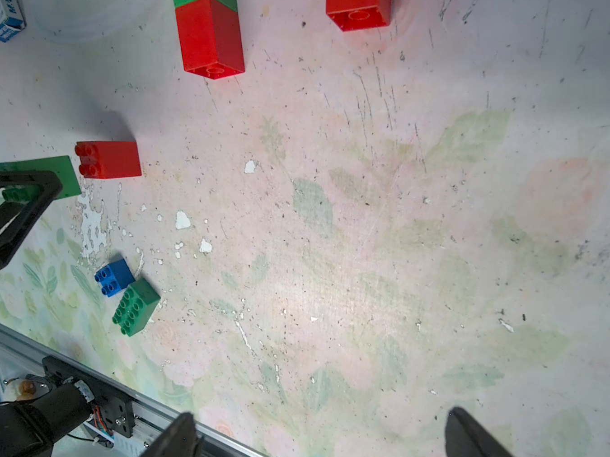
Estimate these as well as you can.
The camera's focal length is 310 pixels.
> gap between jaw tips and the blue square brick at (115, 277)?
About 346mm.
